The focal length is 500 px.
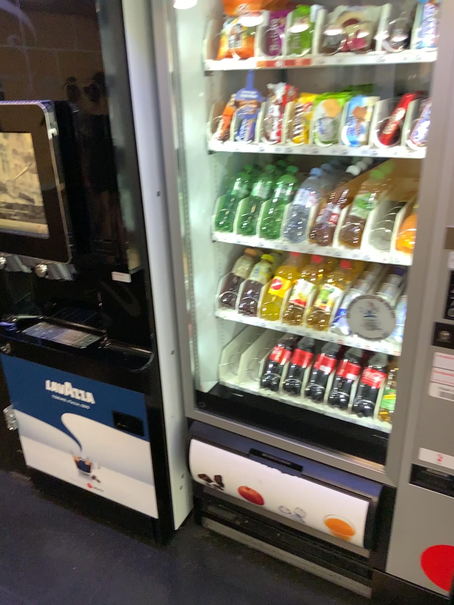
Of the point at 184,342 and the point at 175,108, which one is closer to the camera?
the point at 175,108

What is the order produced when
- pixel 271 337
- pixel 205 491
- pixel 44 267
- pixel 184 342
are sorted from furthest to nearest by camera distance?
pixel 271 337, pixel 205 491, pixel 184 342, pixel 44 267

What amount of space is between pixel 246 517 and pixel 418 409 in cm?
83

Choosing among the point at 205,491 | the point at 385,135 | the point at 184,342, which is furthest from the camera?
the point at 205,491

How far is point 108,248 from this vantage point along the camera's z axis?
1390 millimetres

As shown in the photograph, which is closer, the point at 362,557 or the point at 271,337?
the point at 362,557

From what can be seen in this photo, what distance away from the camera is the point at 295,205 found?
1486 millimetres

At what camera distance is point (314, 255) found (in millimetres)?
1590

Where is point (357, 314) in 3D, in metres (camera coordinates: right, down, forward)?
(0.36, 0.05, 1.38)

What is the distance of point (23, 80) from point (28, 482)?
1.61 meters

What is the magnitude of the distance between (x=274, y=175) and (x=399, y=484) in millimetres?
978

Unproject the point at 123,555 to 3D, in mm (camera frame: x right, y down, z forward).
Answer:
(-367, 925, 1793)

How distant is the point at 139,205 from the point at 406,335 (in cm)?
77

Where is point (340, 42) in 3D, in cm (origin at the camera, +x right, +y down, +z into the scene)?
(28, -61, 122)

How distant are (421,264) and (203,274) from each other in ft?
2.36

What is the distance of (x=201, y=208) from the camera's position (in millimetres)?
1545

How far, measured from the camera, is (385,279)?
61.4 inches

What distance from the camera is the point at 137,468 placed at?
1.70 meters

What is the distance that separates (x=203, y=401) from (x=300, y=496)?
421 mm

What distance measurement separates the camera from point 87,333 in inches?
67.0

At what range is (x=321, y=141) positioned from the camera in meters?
1.32

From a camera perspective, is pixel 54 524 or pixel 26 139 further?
pixel 54 524

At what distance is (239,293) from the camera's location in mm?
1666
